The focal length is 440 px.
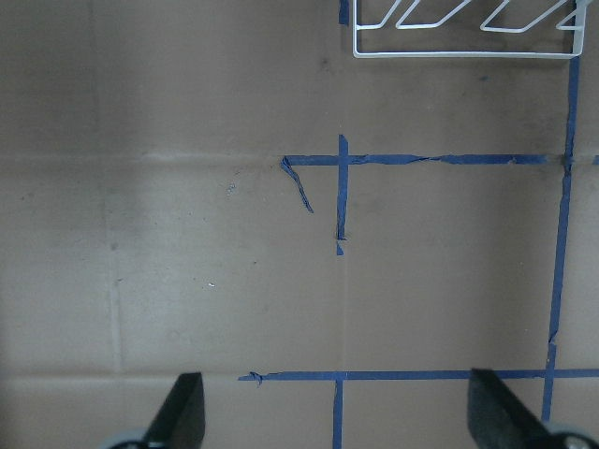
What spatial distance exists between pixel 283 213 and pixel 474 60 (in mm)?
251

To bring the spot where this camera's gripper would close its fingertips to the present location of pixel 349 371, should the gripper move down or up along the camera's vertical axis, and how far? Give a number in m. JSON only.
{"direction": "down", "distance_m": 0.108}

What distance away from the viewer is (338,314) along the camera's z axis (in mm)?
481

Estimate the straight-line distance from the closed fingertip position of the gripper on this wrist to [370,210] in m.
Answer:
0.319

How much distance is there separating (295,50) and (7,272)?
0.389m

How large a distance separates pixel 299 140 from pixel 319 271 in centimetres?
14.2

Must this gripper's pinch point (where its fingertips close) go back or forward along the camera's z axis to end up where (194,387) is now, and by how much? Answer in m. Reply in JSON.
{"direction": "back", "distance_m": 0.026}

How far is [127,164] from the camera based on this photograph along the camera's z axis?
0.455 m

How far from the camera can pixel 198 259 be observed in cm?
47.1

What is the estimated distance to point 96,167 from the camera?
0.455 metres

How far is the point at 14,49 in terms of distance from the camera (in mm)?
436

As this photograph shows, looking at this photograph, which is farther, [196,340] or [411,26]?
[196,340]

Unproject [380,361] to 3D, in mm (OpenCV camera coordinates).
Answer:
(89, 154, 489)

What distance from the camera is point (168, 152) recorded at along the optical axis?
1.488ft

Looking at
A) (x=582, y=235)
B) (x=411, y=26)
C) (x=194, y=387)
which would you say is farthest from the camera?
(x=582, y=235)

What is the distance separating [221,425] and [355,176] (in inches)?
12.60

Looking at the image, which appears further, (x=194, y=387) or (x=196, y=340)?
(x=196, y=340)

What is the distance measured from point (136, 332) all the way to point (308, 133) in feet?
0.945

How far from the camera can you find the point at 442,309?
18.95 inches

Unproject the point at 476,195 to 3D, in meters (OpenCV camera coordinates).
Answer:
(0.187, -0.031, 0.464)

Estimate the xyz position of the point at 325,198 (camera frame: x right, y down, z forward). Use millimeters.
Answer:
(25, -27, 463)

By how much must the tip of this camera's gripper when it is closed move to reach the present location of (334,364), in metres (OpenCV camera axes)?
(0.025, 0.100, 0.329)

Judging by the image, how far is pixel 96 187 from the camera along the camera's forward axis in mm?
458

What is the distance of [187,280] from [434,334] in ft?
0.917

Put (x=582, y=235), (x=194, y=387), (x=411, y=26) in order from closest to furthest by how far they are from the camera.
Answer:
(x=194, y=387)
(x=411, y=26)
(x=582, y=235)

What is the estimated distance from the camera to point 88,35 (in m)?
0.436

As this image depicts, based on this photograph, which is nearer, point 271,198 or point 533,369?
point 271,198
